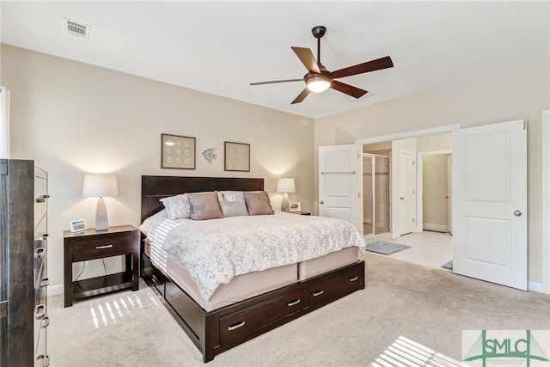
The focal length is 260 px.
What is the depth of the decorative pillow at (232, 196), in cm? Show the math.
Opposite edges: (218, 196), (243, 196)
Physical size ≈ 37.4 cm
Size in the image = 243 - 218 = 25 px
Distance = focal length · physical size / size in the image = 260 · 37.4 / 25 = 389.0 cm
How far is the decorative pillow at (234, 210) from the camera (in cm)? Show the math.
Opposite edges: (221, 209), (246, 207)
Physical size ≈ 33.8 cm
Size in the image = √((246 - 221)² + (209 - 207)²) = 25 px
Distance = focal length · physical size / size in the image = 260 · 33.8 / 25 = 351.5 cm
